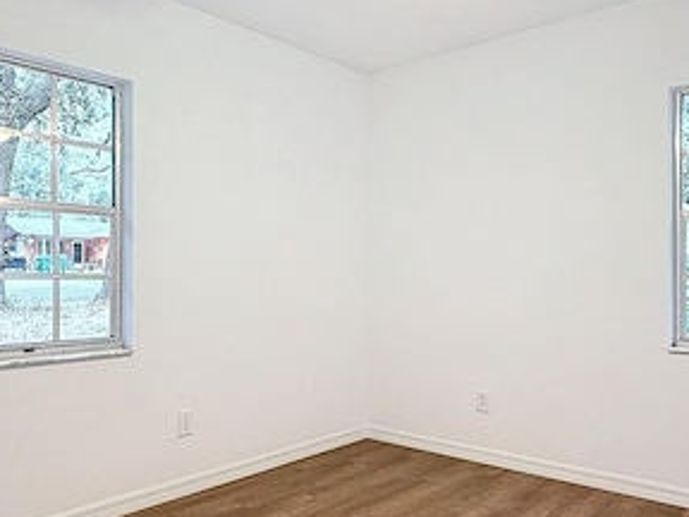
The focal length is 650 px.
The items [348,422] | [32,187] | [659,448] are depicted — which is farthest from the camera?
[348,422]

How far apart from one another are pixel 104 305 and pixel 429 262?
2131 millimetres

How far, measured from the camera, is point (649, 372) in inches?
139

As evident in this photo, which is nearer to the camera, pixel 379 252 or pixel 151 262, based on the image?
pixel 151 262

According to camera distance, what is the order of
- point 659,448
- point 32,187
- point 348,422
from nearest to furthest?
point 32,187
point 659,448
point 348,422

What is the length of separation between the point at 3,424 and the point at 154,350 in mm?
807

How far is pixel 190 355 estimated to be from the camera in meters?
3.44

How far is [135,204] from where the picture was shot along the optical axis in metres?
3.20

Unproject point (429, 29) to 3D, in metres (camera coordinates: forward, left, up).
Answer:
(3.93, -0.48, 1.34)

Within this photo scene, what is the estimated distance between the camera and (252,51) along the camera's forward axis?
3.85 metres

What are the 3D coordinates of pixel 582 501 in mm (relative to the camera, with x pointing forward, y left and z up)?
(3427, -1207, -1257)

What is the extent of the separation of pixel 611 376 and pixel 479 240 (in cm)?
109

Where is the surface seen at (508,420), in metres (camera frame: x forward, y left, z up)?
(3.98, -0.96, -0.98)

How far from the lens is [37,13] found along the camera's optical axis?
2.81 metres

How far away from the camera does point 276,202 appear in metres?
3.98

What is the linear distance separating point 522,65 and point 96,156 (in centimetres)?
250

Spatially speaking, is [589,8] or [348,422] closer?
[589,8]

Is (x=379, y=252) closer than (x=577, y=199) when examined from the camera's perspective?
No

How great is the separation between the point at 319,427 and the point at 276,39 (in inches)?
97.0

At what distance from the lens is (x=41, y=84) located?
2.95 metres

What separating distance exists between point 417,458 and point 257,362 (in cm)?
122

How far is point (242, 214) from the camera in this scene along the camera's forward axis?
148 inches

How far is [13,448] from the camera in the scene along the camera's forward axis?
8.72 feet
